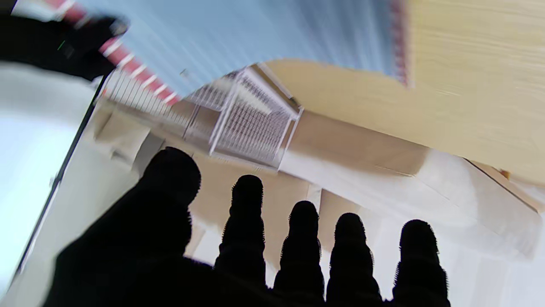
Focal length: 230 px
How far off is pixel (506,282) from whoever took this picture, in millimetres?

394 millimetres.

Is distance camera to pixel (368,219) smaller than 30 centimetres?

Nope.

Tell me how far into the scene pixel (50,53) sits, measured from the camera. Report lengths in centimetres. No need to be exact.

26 centimetres.

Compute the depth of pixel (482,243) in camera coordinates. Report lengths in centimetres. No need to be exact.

42 centimetres.

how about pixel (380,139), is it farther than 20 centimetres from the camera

Yep.

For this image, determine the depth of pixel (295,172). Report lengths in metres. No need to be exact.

0.57 metres.

